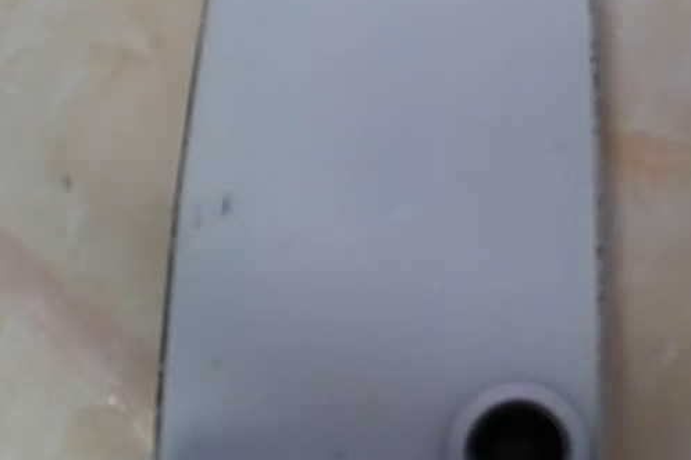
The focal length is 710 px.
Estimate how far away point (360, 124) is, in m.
0.125
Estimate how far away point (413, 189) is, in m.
0.122
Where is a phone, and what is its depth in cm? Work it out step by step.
Position in the image: (381, 327)
Endpoints: (182, 160), (597, 160)
Size in pixels = 597 - 182 = 415 px
Physical size ≈ 7.4 cm
Distance = focal length * physical size / size in pixels = 710 * 7.4 / 415 = 12.7 cm
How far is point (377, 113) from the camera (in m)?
0.126
